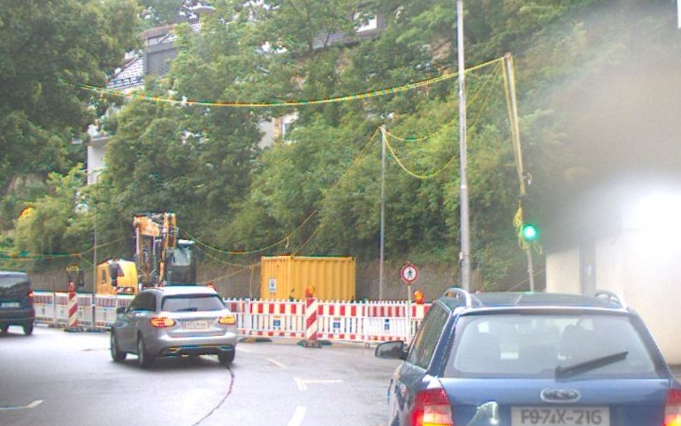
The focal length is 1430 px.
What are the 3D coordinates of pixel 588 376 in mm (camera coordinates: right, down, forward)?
(1247, 787, 7110)

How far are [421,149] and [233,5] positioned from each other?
19837 mm

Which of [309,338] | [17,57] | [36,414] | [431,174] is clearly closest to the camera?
[36,414]

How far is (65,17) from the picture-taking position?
73.0 ft

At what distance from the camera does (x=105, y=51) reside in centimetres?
2391

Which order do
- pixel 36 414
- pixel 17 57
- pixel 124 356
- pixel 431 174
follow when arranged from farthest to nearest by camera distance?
pixel 431 174 > pixel 124 356 > pixel 17 57 > pixel 36 414

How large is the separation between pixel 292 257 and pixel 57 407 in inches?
968

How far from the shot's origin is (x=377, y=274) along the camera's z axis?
45.1 metres

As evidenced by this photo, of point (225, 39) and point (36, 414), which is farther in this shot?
point (225, 39)

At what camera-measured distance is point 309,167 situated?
162 ft

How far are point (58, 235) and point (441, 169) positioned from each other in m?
33.3

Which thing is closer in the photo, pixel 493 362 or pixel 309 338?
pixel 493 362

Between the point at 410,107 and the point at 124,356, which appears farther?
the point at 410,107

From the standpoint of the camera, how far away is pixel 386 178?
140 feet

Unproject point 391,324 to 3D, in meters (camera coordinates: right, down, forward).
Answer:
(1.24, 2.57, 34.79)

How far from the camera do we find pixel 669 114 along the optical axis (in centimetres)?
3808

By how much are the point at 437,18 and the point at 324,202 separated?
7199 mm

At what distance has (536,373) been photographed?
707 cm

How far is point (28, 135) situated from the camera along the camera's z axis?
1230 inches

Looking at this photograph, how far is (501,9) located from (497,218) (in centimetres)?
1268

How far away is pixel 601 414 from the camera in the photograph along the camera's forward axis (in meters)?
7.01

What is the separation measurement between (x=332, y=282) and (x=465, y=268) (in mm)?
8988

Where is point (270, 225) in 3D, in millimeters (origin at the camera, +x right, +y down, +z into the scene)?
(-2584, 464, 54583)
